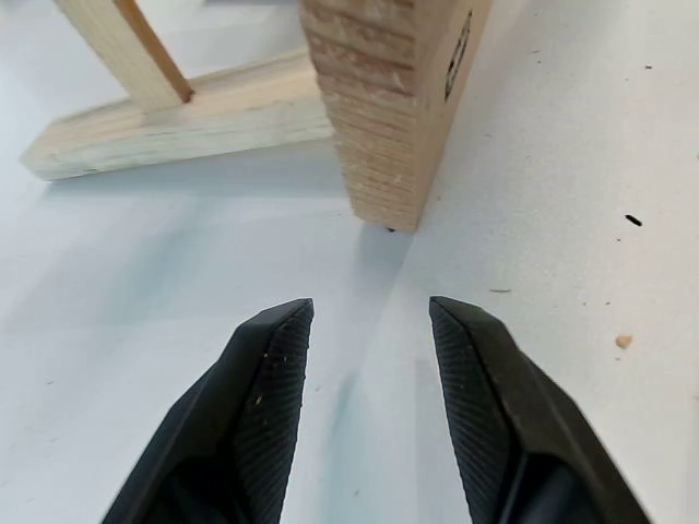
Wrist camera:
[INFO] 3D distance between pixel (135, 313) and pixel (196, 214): 5 cm.
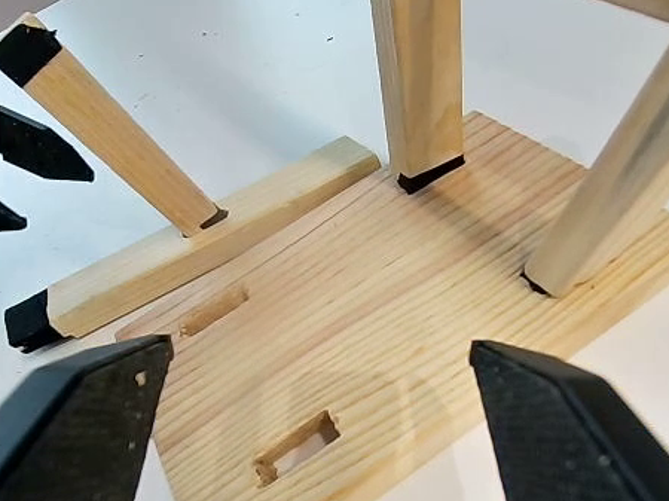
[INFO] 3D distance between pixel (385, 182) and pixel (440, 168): 3 cm.
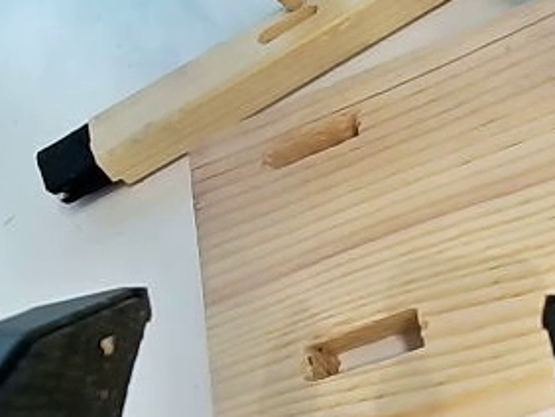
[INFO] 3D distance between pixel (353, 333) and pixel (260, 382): 3 cm.
